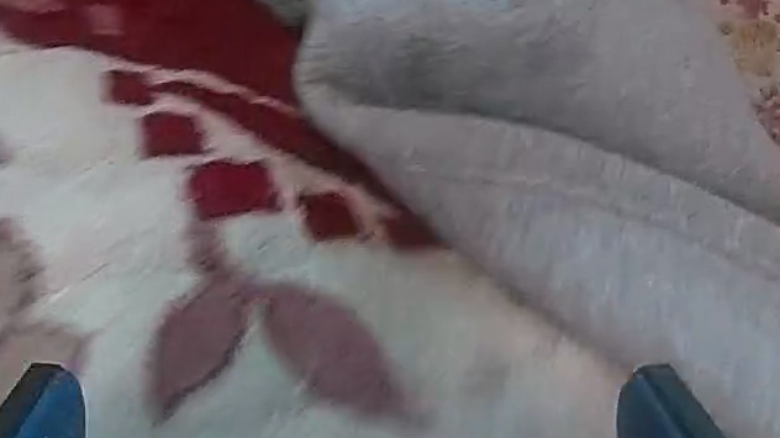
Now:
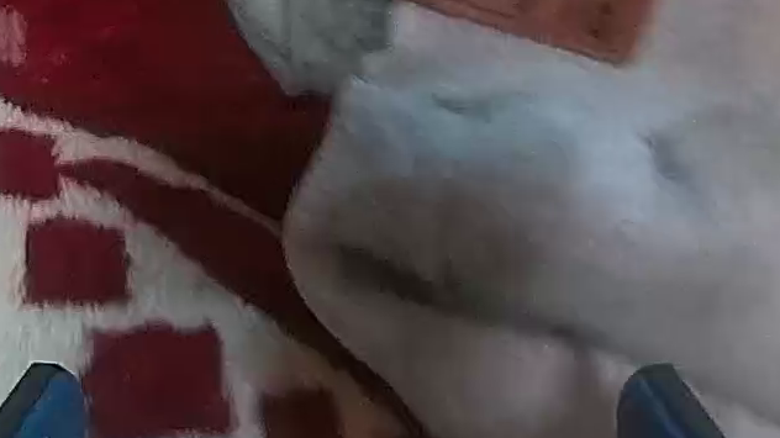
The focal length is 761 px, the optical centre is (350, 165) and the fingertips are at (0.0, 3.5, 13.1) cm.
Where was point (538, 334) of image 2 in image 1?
[454, 110]
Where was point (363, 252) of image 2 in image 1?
[339, 78]
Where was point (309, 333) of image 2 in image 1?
[324, 159]
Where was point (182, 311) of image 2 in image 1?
[242, 154]
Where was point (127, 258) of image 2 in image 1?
[203, 129]
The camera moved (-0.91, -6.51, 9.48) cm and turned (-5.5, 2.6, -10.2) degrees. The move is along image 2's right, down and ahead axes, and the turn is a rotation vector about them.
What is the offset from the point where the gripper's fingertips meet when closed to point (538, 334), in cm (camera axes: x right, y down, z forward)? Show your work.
Same point in image 1: (454, 110)
Lens distortion: small
Without the rotation = (454, 110) rotated by (5.5, -2.6, 10.2) degrees = (435, 53)
Disparity in y = 53 − 334 = -281 px
Pixels from centre = 53 − 165 = -112 px
Depth = (focal length × move down − pixels from centre × move ahead) / disparity = (761 × (-6.51) − (-112) × 9.48) / (-281) = (-4954.11 − (-1061.76)) / (-281) = -3892.35 / (-281) = 13.9 cm
Right of the camera ≈ 3.5 cm
Down from the camera ≈ 3.2 cm
Offset = (right, down, depth) − fingertips = (3.5, 3.2, 13.9) − (0.0, 3.5, 13.1) = (3.5, -0.3, 0.8) cm
Is that point where the fingertips would close? maybe
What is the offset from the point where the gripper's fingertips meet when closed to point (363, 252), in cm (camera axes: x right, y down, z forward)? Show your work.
Same point in image 1: (339, 78)
Lens distortion: small
Without the rotation = (339, 78) rotated by (5.5, -2.6, 10.2) degrees = (327, -1)
Disparity in y = -1 − 252 = -253 px
Pixels from centre = -1 − 165 = -166 px
Depth = (focal length × move down − pixels from centre × move ahead) / disparity = (761 × (-6.51) − (-166) × 9.48) / (-253) = (-4954.11 − (-1573.68)) / (-253) = -3380.43 / (-253) = 13.4 cm
Right of the camera = (x − centre x) × depth / focal length = (363 − 350) × 13.4 / 761 = 0.2 cm
Down from the camera = (y − centre y) × depth / focal length = (252 − 165) × 13.4 / 761 = 1.5 cm
Offset = (right, down, depth) − fingertips = (0.2, 1.5, 13.4) − (0.0, 3.5, 13.1) = (0.2, -2.0, 0.3) cm
Is that point where the fingertips would close? maybe
